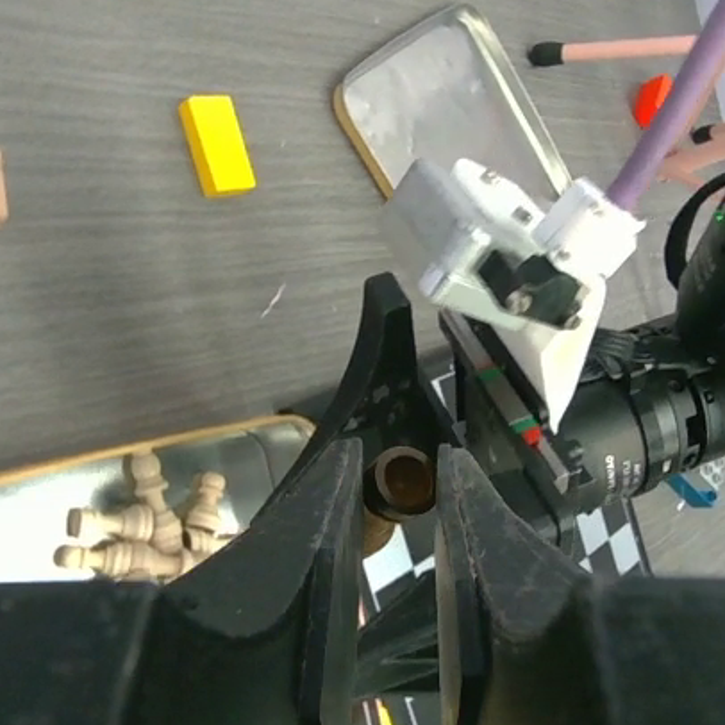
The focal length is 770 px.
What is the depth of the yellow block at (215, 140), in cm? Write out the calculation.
True size ≈ 5.5 cm
Opposite edges: (202, 94), (231, 195)
Size in pixels = √((231 − 202)² + (195 − 94)²) = 105 px
Depth = focal length × true size / size in pixels = 770 × 5.5 / 105 = 40.3 cm
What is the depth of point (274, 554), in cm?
8.9
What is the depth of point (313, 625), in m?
0.069
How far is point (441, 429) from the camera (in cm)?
29.2
